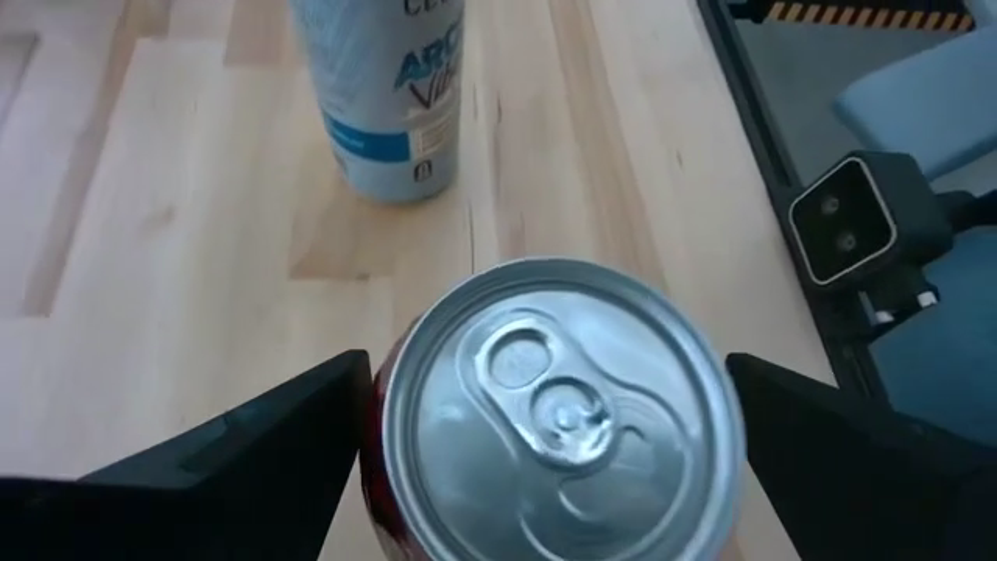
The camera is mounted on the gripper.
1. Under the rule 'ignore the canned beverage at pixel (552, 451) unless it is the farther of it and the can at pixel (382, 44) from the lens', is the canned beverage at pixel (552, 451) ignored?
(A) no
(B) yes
B
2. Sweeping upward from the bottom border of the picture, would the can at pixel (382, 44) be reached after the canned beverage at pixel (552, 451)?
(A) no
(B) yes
B
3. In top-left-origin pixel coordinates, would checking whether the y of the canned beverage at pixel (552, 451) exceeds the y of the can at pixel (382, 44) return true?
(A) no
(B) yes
B
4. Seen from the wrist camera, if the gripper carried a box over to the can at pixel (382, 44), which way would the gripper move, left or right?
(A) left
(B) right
A
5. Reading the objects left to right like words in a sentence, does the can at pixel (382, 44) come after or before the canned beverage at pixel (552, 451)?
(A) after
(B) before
B
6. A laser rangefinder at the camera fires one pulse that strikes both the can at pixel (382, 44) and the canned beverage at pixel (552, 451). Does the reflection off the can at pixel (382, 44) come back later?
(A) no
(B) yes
B
